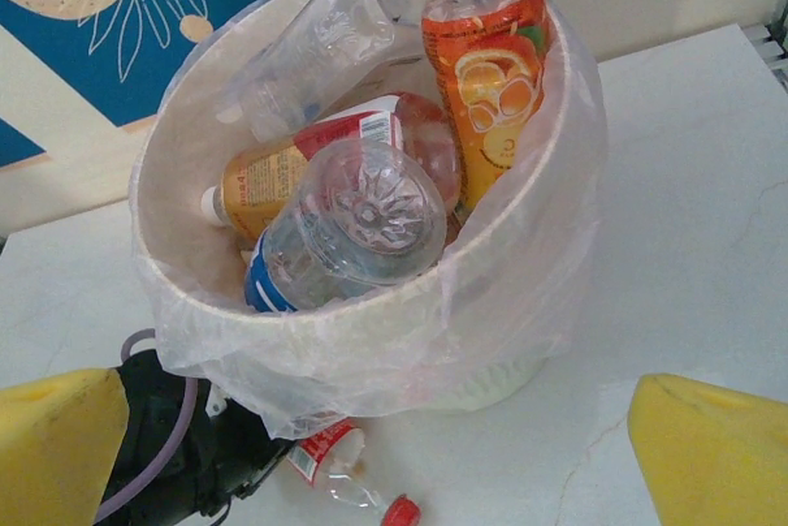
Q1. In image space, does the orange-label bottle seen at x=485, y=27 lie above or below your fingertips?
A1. The orange-label bottle seen at x=485, y=27 appears above the fingertips in the photo.

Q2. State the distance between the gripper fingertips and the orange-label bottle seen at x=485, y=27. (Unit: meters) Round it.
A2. Close to 0.20 m.

